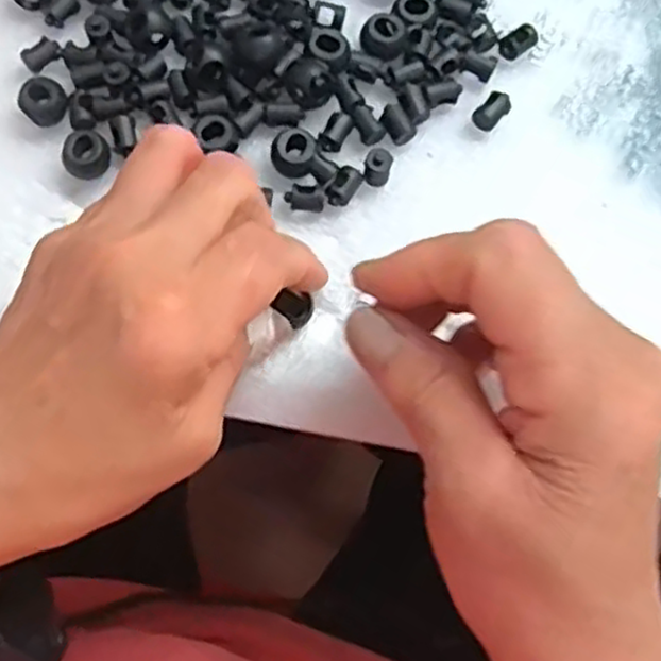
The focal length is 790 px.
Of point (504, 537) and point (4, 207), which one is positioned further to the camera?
point (4, 207)

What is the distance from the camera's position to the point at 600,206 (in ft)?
0.981

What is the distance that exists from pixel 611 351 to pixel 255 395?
0.127 m

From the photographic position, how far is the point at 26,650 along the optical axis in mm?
249

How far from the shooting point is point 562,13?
32.0cm

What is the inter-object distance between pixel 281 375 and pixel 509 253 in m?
0.105

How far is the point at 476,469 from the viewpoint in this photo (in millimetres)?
189

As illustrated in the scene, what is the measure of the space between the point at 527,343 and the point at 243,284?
8.0 centimetres

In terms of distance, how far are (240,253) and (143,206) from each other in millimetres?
35

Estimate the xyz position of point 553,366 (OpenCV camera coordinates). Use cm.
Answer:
(5.1, 0.8, 18.5)

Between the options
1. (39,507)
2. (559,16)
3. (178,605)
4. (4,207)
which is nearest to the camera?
(39,507)

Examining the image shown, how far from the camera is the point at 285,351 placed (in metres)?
0.277

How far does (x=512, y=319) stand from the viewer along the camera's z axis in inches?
7.55

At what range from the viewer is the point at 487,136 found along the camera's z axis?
12.02 inches

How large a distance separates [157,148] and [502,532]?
0.149 m

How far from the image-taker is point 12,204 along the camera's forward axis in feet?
0.939

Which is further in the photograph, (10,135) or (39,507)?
(10,135)

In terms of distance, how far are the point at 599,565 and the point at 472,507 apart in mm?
33

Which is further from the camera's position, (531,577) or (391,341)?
(391,341)

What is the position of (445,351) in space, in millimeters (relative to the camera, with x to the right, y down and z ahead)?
(32, 6, 219)

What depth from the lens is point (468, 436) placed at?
19.7cm

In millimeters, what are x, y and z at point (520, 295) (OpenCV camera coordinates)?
(45, -8, 191)

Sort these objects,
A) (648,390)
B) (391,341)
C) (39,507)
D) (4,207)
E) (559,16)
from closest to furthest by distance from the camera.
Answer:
(648,390)
(39,507)
(391,341)
(4,207)
(559,16)
